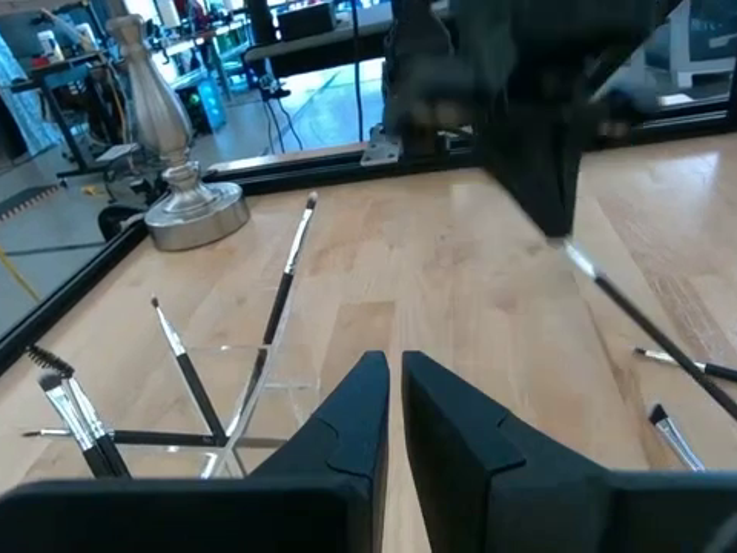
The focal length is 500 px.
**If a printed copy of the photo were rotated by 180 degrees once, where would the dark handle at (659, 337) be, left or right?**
left

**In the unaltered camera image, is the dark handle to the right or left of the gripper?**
right

